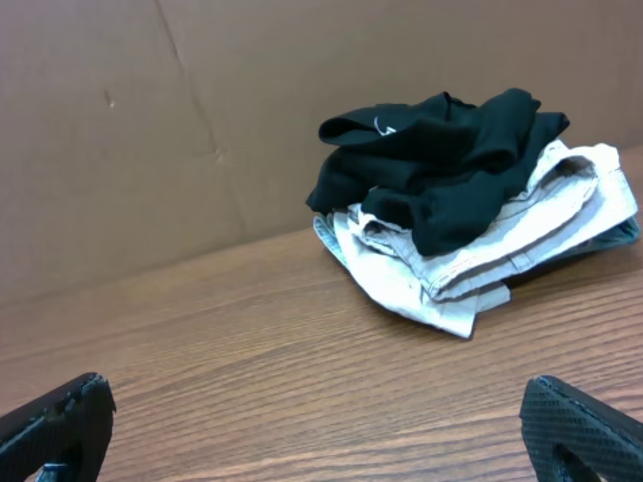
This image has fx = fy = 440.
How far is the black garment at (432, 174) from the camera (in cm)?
42.4
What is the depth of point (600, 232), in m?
0.351
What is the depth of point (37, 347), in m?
0.532
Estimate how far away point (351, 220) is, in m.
0.436
